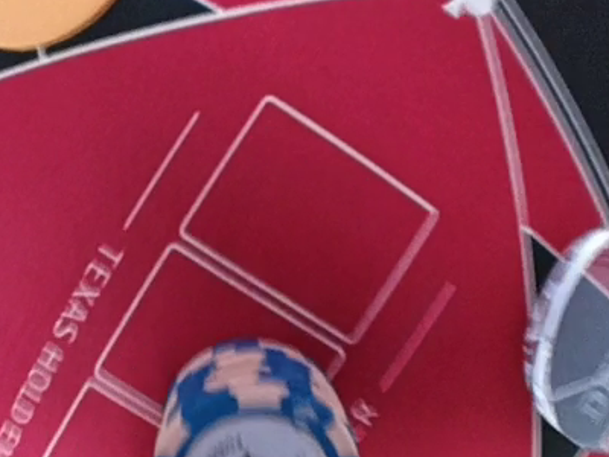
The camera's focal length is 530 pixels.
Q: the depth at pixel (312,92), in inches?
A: It's 4.4 in away.
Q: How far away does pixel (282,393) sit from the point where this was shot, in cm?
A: 9.1 cm or so.
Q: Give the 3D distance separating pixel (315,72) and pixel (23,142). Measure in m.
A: Around 0.066 m.
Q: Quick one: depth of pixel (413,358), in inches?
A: 4.6 in or so.
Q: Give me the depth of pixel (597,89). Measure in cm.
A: Depth: 12.1 cm.
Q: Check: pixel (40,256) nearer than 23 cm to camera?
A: Yep.
